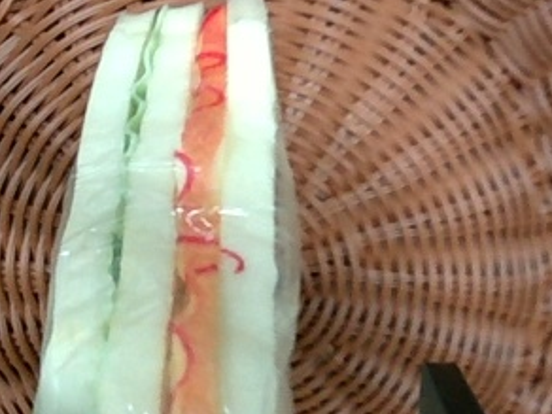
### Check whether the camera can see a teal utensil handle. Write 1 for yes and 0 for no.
0

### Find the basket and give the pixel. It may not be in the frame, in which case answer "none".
(505, 112)

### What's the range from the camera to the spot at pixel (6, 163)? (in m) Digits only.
0.238

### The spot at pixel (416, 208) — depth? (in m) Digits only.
0.241

